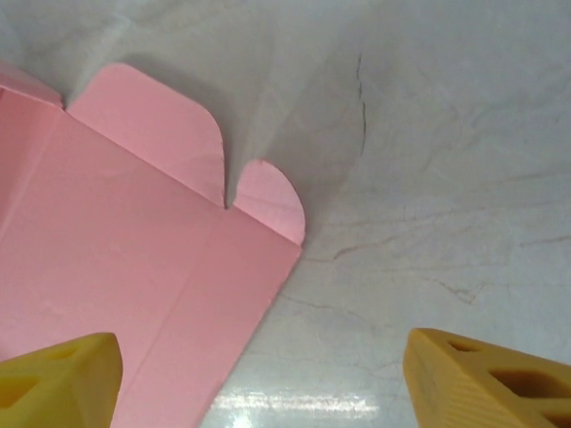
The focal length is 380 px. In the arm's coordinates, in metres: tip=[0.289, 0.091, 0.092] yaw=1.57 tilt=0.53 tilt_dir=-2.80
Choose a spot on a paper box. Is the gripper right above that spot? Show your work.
Paper box: at (91, 226)
Where the gripper would land: (295, 292)
Error right in the image: about -0.103 m
Error up in the image: about 0.031 m
Image right, in the arm's axes = (cos(yaw), sin(yaw)) = (cos(1.57), sin(1.57)) = (0.001, 1.000)
Image up, in the arm's axes = (-sin(yaw), cos(yaw)) = (-1.000, 0.001)
Move = error right * image right + error up * image up = -0.103 * (0.001, 1.000) + 0.031 * (-1.000, 0.001) = (-0.031, -0.103) m
New position = tip + move = (0.289, 0.091) + (-0.031, -0.103) = (0.258, -0.012) m
Length of the move = sqrt((-0.031)^2 + (-0.103)^2) = 0.108 m
Lined up (within 0.02 m)? 0.108 >= 0.02, so no
